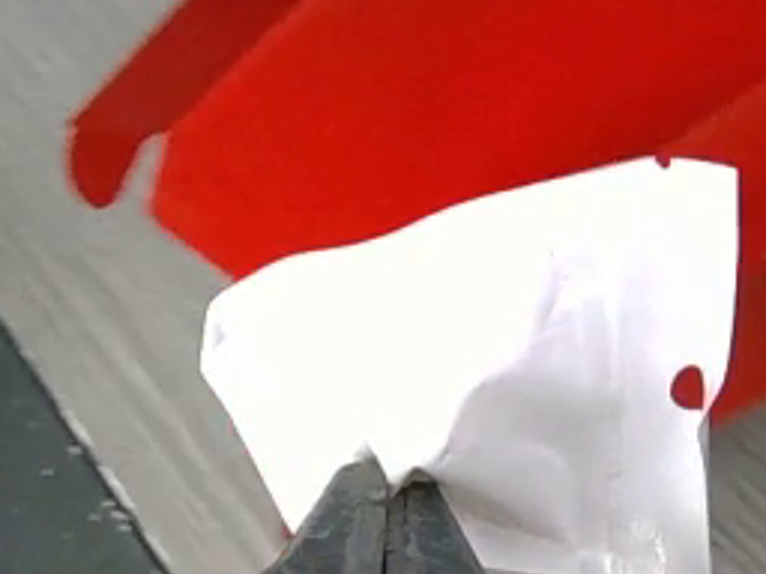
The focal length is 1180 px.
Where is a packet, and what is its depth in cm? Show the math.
Pixel: (537, 360)
Edge pixels: (205, 343), (718, 387)
Size in the image = √((718 − 205)² + (387 − 343)²) = 515 px
Physical size ≈ 6.4 cm
Distance from the camera = focal length × physical size ÷ size in the image = 1180 × 6.4 ÷ 515 = 14.7 cm
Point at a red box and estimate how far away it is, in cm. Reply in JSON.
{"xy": [492, 16], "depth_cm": 23.9}
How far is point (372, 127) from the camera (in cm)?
26.1
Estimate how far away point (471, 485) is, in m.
0.14
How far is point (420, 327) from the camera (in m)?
0.14
